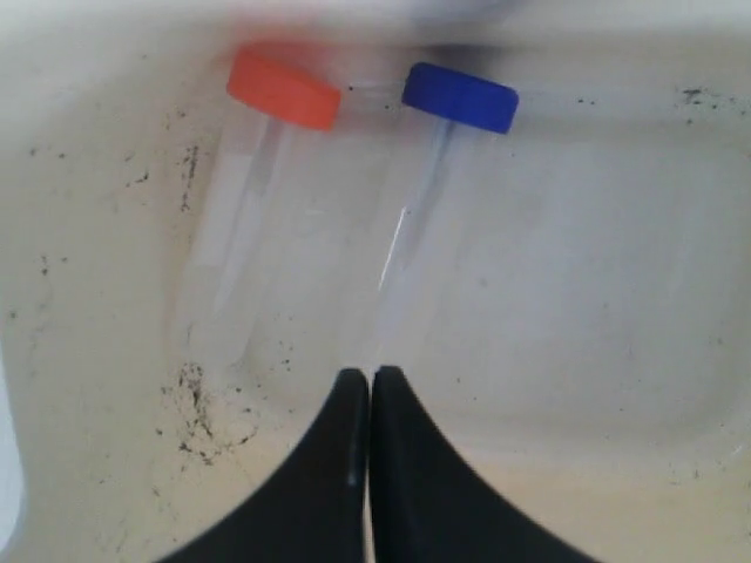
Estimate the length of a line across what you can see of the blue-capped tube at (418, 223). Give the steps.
True size ~ 3.1 cm
Opposite edges: (375, 210), (462, 237)
Size in pixels = sqrt((462 - 375)**2 + (237 - 210)**2) = 91 px
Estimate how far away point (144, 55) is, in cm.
14.4
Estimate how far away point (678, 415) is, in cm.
21.3
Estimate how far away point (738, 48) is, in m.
0.18
